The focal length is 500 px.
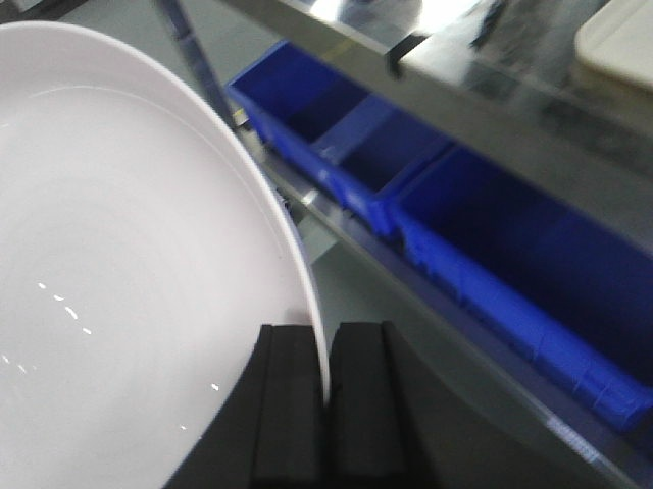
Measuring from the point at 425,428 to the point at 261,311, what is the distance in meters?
0.08

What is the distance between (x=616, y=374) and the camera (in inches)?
22.47

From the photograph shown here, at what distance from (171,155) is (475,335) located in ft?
2.33

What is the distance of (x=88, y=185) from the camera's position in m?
0.16

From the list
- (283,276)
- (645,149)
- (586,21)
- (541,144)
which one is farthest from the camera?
(586,21)

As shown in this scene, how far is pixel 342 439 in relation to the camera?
0.271 ft

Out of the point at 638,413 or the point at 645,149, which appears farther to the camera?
the point at 638,413

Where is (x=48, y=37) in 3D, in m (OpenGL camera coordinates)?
(-0.072, 0.050, -0.132)

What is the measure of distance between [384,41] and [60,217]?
0.35 m

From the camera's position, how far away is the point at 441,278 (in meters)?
0.79

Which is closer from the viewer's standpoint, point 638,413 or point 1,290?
point 1,290

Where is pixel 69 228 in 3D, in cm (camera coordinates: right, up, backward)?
(-8.4, -0.1, -16.6)

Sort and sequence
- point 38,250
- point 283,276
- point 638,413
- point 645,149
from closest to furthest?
point 283,276, point 38,250, point 645,149, point 638,413

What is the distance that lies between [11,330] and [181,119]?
3.87 inches

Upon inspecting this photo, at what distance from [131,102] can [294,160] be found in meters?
0.87

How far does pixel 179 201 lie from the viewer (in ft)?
0.50

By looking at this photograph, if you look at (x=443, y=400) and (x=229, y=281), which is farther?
(x=229, y=281)

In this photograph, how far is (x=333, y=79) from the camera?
1182 mm

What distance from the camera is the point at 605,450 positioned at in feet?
2.14

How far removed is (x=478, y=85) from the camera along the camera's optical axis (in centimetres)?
38.0

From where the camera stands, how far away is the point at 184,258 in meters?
0.16

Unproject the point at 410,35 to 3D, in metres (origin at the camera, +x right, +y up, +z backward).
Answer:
(0.074, 0.169, -0.444)

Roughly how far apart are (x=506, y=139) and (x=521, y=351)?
0.47m
